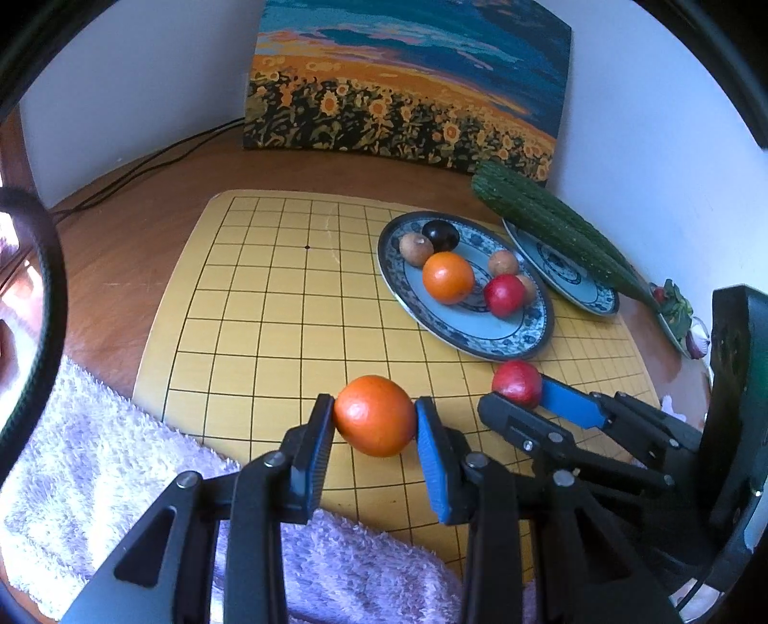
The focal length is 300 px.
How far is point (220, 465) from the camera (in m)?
0.10
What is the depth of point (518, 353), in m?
0.17
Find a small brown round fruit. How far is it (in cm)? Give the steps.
Position in the image: (417, 247)
Opposite edges: (405, 260), (425, 236)
Span in pixels = √((425 - 405)² + (260 - 236)²) = 31 px
Physical span ≈ 2.2 cm
Depth = focal length · physical span / span in pixels = 300 · 2.2 / 31 = 21.3 cm
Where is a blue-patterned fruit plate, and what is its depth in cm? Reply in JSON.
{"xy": [465, 326], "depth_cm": 18.8}
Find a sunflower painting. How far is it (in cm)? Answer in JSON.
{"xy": [444, 83], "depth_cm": 29.0}
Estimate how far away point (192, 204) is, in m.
0.21
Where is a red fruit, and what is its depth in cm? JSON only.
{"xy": [516, 380], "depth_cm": 14.1}
